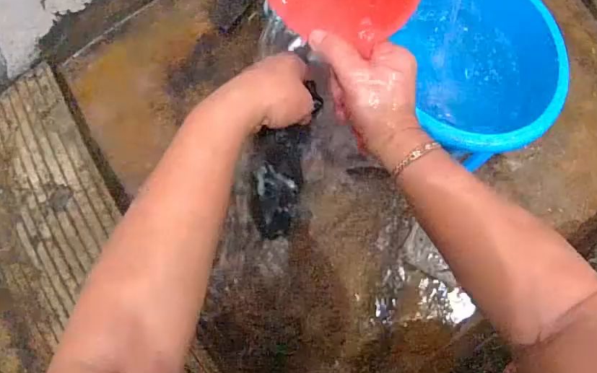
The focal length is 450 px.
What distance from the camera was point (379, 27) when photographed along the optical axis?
0.36 meters

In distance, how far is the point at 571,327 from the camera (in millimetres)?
242

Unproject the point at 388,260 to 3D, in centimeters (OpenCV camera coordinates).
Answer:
(13.9, 11.5, 67.5)

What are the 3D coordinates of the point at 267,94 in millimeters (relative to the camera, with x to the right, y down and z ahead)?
(-24, -70, 330)

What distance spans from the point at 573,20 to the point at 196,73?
0.75 metres

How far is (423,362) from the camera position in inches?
25.02

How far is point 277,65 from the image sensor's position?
1.161ft

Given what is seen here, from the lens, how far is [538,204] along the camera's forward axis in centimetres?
70.0

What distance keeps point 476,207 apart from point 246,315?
0.43 meters

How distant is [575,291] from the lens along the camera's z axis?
0.26 metres

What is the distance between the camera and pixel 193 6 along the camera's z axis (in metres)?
0.73

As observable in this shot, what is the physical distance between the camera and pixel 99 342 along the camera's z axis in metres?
0.23

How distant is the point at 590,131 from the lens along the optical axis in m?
0.70

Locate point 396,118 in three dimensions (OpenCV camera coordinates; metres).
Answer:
(0.078, -0.056, 0.352)
